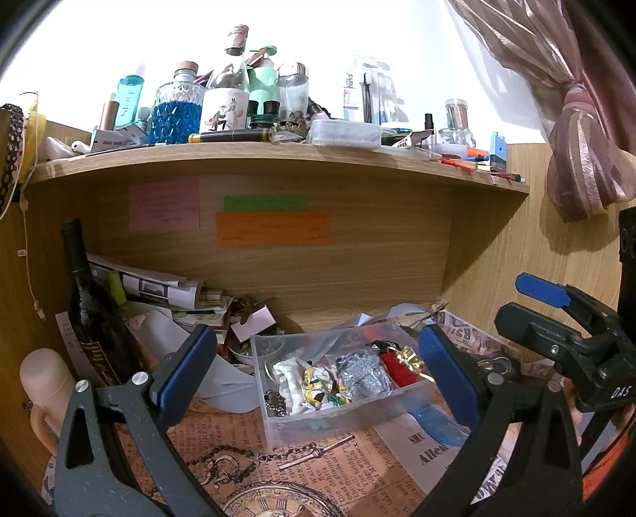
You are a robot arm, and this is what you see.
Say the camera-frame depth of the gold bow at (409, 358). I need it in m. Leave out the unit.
0.298
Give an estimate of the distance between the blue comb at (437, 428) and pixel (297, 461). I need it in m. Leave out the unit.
0.199
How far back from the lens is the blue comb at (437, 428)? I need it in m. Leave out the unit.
0.256
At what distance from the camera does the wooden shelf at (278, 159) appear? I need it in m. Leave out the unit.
0.214
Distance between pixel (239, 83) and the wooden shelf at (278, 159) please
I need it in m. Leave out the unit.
0.107
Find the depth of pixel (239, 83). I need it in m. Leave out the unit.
0.205
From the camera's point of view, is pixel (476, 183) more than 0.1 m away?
yes
